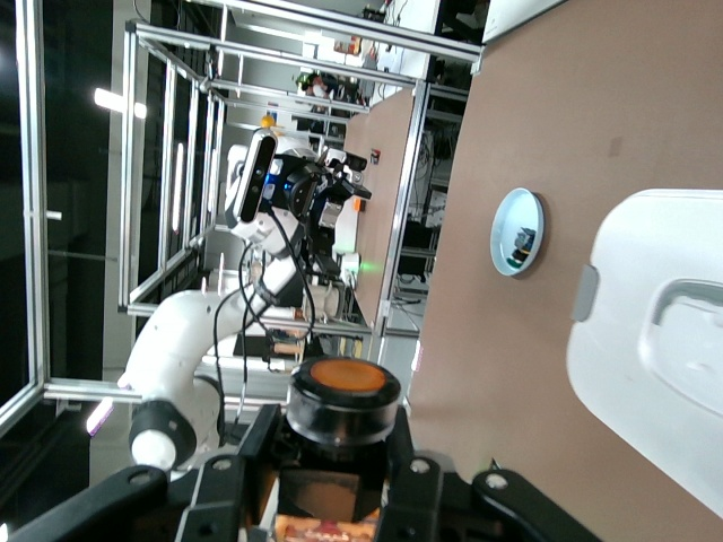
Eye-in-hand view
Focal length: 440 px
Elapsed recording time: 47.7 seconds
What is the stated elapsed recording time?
47.7 seconds.

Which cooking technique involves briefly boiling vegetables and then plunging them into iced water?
Blanching.

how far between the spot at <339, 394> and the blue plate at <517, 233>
Somewhere around 0.863 m.

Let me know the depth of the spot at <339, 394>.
It's 0.136 m away.

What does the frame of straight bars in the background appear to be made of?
The frame appears to be made of metal, possibly aluminium.

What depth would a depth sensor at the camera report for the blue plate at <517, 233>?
About 0.923 m from the camera.

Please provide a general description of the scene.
The photo shows a robotics workspace turned on its side, with a white robot arm and its black cables in front of a frame of straight bars. A brown work surface holds a small round dish with dark items in it and a white container. Part of a black gripper is visible at the bottom edge of the image.

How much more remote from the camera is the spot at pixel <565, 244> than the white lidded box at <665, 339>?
Close to 0.398 m.

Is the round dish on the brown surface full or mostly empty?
Mostly empty.

